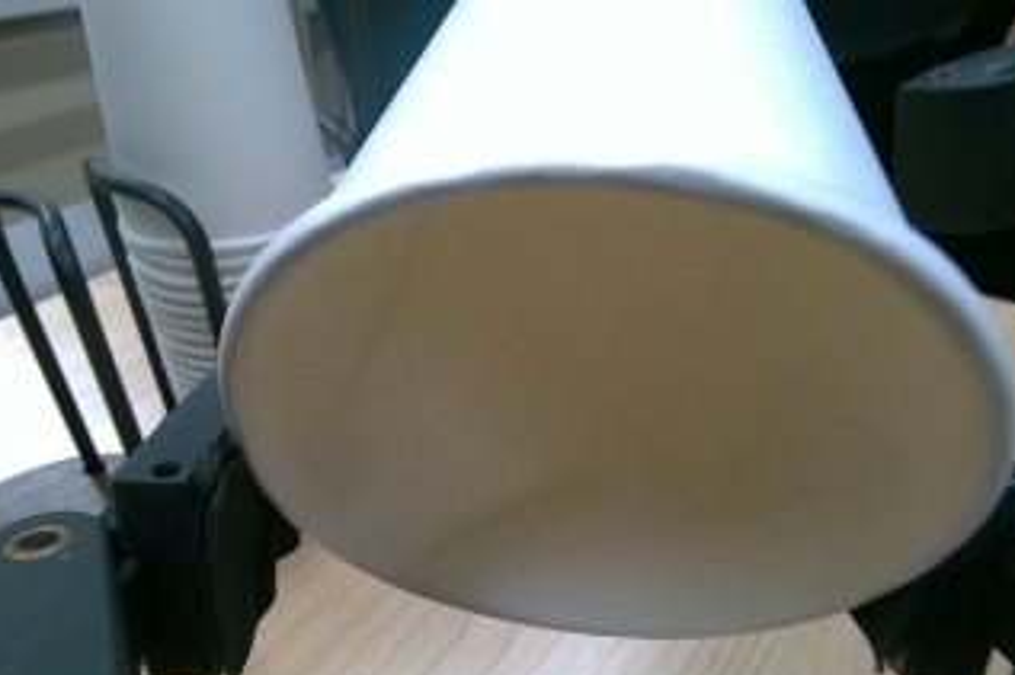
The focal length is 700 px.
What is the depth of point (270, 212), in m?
0.22
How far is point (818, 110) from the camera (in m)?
0.06
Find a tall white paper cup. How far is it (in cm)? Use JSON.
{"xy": [718, 391], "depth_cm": 6.1}
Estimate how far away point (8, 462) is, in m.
0.30
